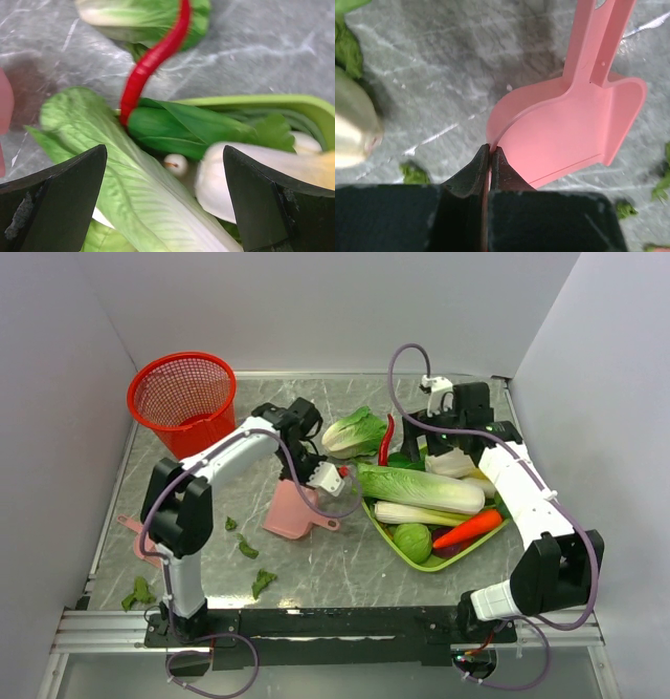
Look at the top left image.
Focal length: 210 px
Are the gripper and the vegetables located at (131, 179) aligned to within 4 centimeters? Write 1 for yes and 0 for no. 0
